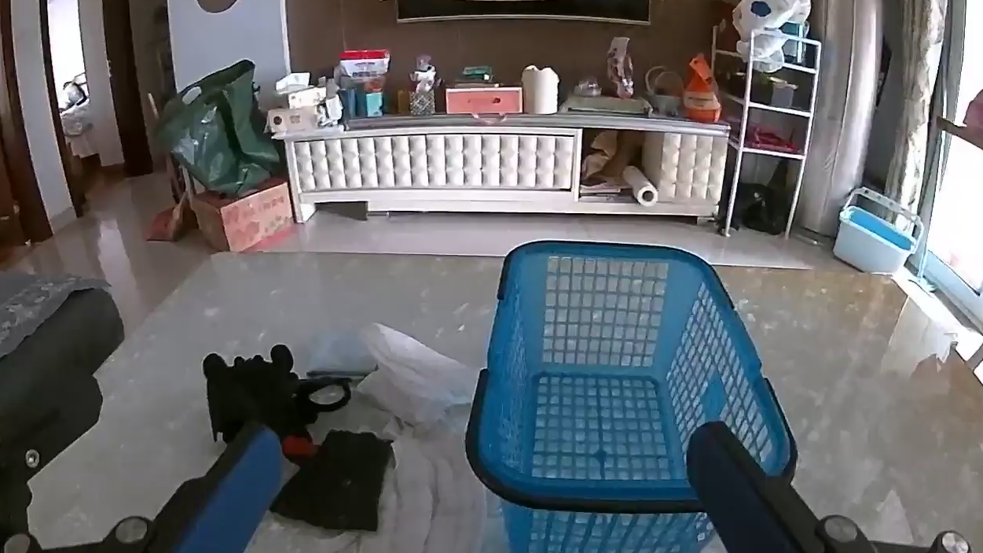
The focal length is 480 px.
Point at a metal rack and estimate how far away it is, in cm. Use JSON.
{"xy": [808, 46], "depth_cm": 133.1}
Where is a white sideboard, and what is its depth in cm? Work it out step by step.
Position in the image: (394, 164)
Opposite edges: (503, 116), (505, 211)
Span in the image = √((505 - 503)² + (211 - 116)²) = 95 px
Real span ≈ 35.1 cm
Distance = focal length × real span / span in the image = 480 × 35.1 / 95 = 177.3 cm
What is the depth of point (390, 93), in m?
1.70
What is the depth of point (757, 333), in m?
0.49
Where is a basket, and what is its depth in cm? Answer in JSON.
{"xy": [616, 348], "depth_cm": 42.6}
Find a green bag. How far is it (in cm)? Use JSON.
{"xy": [210, 125], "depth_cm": 140.0}
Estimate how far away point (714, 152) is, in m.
1.63
